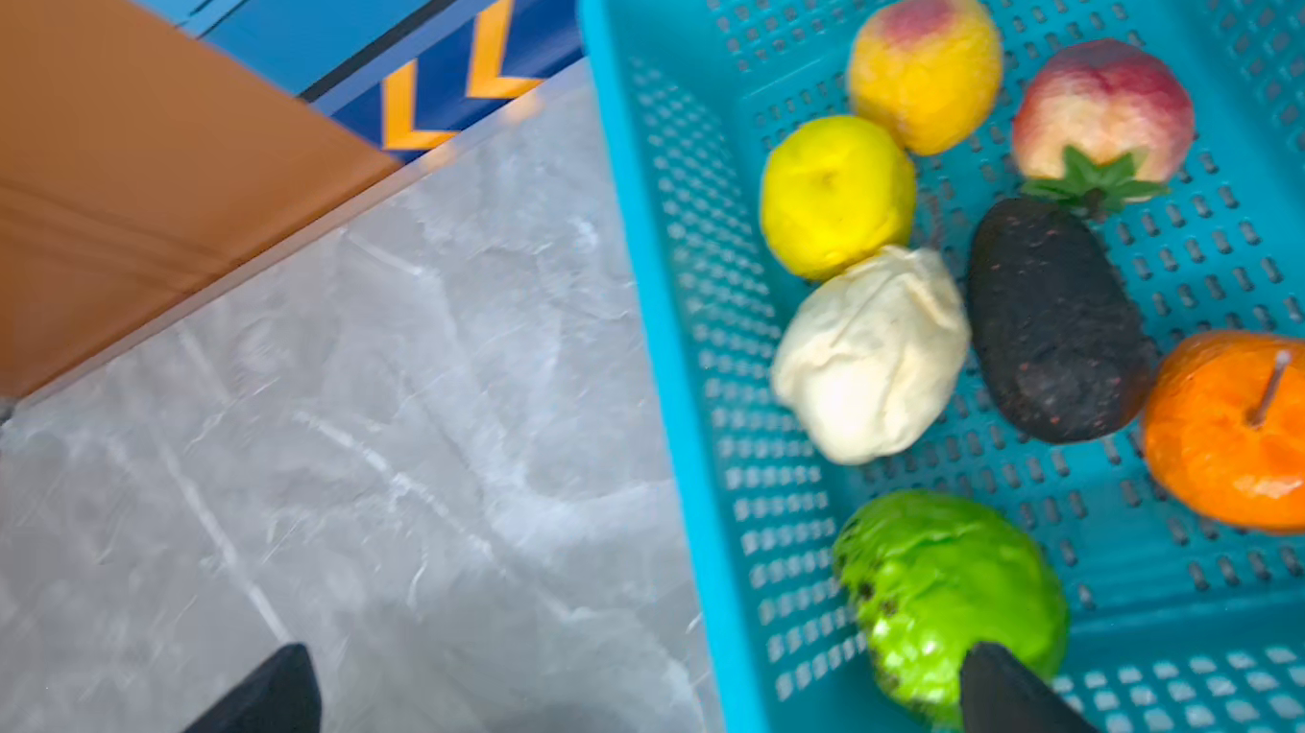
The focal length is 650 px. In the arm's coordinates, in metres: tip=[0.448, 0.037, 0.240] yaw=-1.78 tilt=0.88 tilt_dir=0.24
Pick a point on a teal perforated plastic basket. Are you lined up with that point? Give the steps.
Teal perforated plastic basket: pixel (614, 49)
Where the gripper would land if it went straight down: (840, 585)
Error right in the image ≈ -0.069 m
Error up in the image ≈ 0.206 m
Image right, in the arm's axes = (cos(yaw), sin(yaw)) = (cos(-1.78), sin(-1.78)) = (-0.208, -0.978)
Image up, in the arm's axes = (-sin(yaw), cos(yaw)) = (0.978, -0.208)
Move = error right * image right + error up * image up = -0.069 * (-0.208, -0.978) + 0.206 * (0.978, -0.208) = (0.216, 0.025) m
Goal = tip + move = (0.448, 0.037) + (0.216, 0.025) = (0.664, 0.062) m
Length of the move = sqrt(0.216^2 + 0.025^2) = 0.217 m
Lined up (within 0.02 m)? 0.217 >= 0.02, so no
